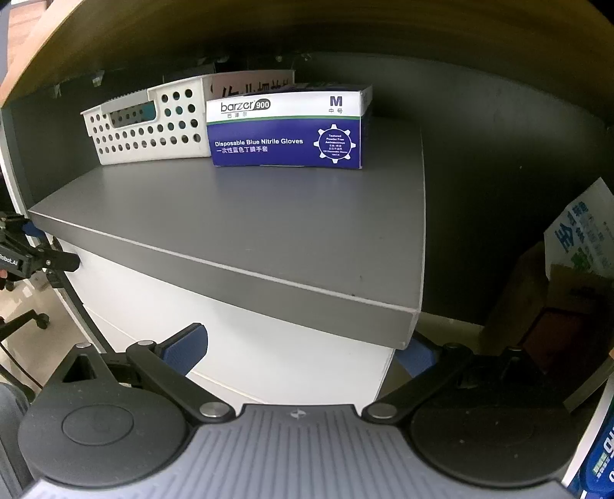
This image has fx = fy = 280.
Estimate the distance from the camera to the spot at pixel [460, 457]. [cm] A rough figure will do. It's about 4 centimeters away.
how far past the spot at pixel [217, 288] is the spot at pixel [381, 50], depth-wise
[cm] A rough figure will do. The gap is 31 centimeters.
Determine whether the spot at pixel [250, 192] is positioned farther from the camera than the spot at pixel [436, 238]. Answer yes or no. no
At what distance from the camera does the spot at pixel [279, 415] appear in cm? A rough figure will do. About 5 centimeters.
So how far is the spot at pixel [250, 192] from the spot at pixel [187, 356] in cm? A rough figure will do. Around 12 centimeters.
